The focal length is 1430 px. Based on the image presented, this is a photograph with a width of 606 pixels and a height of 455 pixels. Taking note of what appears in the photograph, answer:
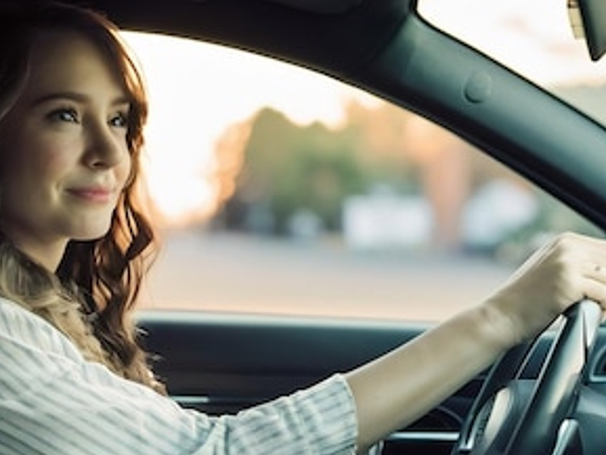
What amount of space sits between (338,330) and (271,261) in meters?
5.57

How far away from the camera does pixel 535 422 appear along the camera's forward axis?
1514 millimetres

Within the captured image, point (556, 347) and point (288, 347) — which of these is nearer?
point (556, 347)

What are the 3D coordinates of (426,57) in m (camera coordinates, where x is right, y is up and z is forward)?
(0.23, 0.31, 2.64)

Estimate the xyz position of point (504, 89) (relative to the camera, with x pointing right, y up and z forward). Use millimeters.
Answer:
(368, 253, 2608)

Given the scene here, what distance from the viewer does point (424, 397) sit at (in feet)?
5.43

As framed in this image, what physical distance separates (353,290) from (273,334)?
300cm

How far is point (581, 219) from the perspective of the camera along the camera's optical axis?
8.58 feet

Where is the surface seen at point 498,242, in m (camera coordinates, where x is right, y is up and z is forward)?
(1.30, -0.10, 9.52)

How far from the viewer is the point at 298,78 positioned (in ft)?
9.33

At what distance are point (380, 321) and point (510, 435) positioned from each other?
147 centimetres

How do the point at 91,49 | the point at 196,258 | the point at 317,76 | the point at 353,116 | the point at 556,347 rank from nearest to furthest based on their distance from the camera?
the point at 556,347 < the point at 91,49 < the point at 317,76 < the point at 353,116 < the point at 196,258

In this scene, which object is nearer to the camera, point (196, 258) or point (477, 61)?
point (477, 61)

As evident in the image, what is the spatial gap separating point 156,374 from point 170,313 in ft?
0.63

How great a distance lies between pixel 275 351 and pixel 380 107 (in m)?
0.58

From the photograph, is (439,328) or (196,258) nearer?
(439,328)

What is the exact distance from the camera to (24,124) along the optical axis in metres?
1.80

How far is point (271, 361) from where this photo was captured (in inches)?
120

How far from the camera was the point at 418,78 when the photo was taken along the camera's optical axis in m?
2.64

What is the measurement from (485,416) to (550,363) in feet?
0.82

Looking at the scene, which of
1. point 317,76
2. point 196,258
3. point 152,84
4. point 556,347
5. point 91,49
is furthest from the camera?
point 196,258

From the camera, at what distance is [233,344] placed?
10.0 ft

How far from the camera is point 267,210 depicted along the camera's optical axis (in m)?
10.8
